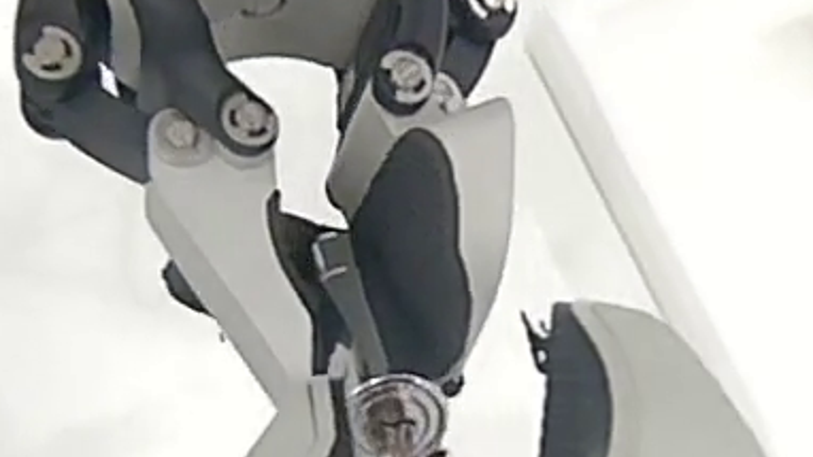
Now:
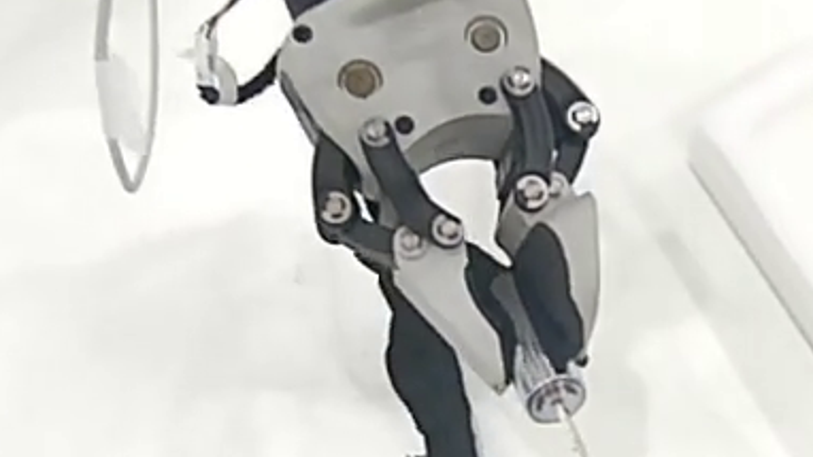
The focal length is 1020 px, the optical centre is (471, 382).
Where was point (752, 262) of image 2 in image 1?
[578, 157]
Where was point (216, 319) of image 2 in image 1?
out of view
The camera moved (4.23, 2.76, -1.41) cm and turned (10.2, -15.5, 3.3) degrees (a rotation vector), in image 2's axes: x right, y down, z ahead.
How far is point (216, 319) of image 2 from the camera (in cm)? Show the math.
Match in image 1: out of view, so can't triangulate
Estimated depth ≈ 51.1 cm
